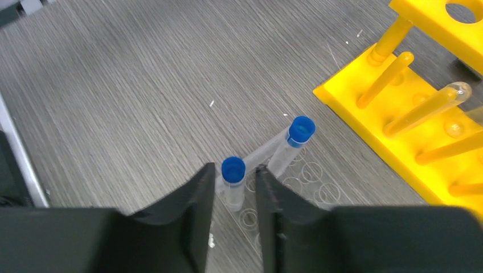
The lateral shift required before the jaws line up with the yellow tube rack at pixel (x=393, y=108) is 13.6 cm to the right.
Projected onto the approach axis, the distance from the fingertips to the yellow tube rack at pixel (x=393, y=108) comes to 7.3 cm.
